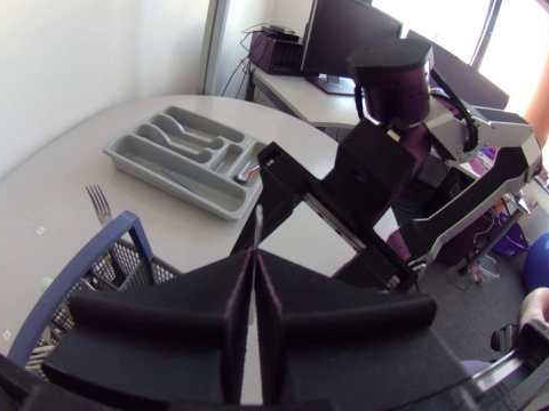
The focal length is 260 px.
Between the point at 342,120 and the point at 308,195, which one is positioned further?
the point at 342,120

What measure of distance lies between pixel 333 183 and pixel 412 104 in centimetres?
8.4

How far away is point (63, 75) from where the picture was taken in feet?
1.575

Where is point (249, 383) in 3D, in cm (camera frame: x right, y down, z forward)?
(-3.0, 26.6, 31.9)

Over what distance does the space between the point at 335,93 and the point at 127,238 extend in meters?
1.231

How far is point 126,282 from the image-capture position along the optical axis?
0.866 ft

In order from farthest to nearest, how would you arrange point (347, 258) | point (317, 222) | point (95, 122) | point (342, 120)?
point (342, 120) > point (95, 122) > point (317, 222) > point (347, 258)

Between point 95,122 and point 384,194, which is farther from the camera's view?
point 95,122

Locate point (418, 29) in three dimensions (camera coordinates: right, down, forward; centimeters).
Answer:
(127.6, -145.7, 158.1)

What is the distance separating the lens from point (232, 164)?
588 mm

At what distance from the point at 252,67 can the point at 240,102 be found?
0.511 metres

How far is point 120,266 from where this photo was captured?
318 millimetres

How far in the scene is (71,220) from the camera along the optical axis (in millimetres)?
407

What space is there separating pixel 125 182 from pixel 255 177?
31.4 cm

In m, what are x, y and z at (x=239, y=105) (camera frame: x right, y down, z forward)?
(-0.126, -0.370, 0.904)

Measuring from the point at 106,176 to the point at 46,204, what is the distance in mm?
167

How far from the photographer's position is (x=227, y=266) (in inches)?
3.04

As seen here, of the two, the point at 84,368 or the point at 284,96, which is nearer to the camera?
the point at 84,368

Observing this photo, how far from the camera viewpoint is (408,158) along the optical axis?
0.135 metres

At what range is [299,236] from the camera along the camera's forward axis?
541mm

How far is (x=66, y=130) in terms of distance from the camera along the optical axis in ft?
1.925

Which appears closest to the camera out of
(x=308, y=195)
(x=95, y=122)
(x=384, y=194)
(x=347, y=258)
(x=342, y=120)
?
(x=384, y=194)

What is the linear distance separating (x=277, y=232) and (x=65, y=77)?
72.8 centimetres
